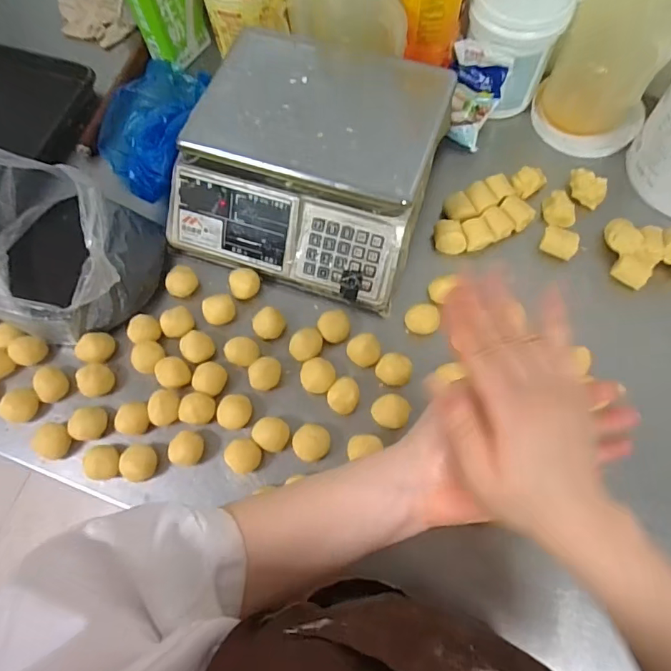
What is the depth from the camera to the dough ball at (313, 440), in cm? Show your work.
Edges: (291, 443), (330, 443)
Physical span across the view ≈ 4.8 cm
Span in the image = 330 − 291 = 39 px
Focal length ≈ 460 px
Depth = focal length × physical span ÷ span in the image = 460 × 4.8 ÷ 39 = 56.6 cm
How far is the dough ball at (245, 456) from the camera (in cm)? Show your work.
Edges: (223, 456), (262, 456)
Physical span across the view ≈ 4.8 cm
Span in the image = 262 − 223 = 39 px
Depth = focal length × physical span ÷ span in the image = 460 × 4.8 ÷ 39 = 56.6 cm
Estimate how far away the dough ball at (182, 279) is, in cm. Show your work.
Edges: (164, 281), (199, 281)
Physical span across the view ≈ 4.8 cm
Span in the image = 199 − 164 = 35 px
Depth = focal length × physical span ÷ span in the image = 460 × 4.8 ÷ 35 = 63.1 cm
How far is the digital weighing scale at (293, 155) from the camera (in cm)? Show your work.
Edges: (179, 133), (421, 206)
Physical span across the view ≈ 34.3 cm
Span in the image = √((421 − 179)² + (206 − 133)²) = 253 px
Depth = focal length × physical span ÷ span in the image = 460 × 34.3 ÷ 253 = 62.4 cm
